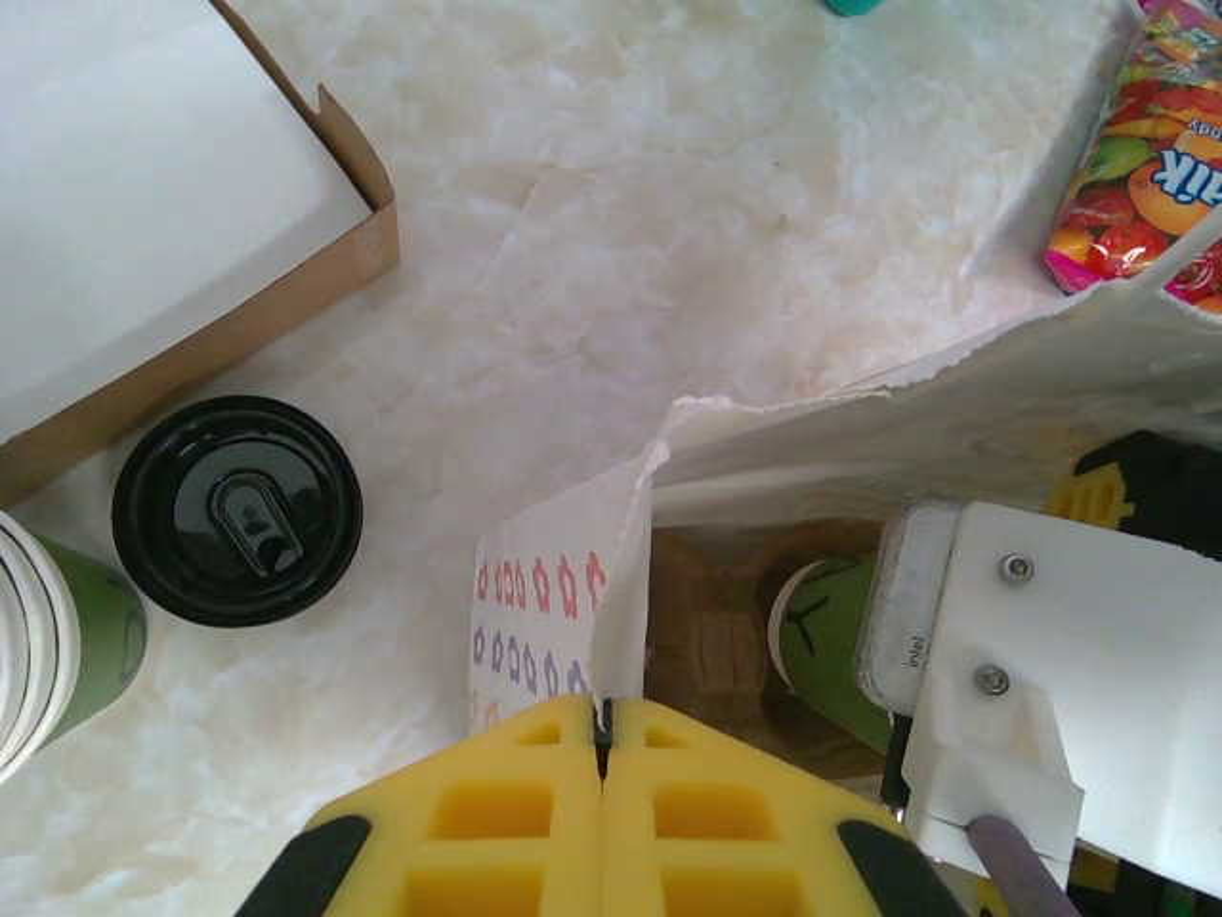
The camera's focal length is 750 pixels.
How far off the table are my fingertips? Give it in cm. 25.3 cm.
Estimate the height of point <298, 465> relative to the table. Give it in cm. 2.2 cm.
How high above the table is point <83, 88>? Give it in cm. 2.7 cm.
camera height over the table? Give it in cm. 34.9 cm.
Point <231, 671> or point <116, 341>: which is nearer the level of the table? Point <231, 671>.
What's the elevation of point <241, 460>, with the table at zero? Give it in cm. 2.2 cm.
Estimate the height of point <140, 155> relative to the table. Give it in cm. 2.7 cm.
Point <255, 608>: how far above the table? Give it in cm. 3.4 cm.
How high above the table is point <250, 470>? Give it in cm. 2.2 cm.
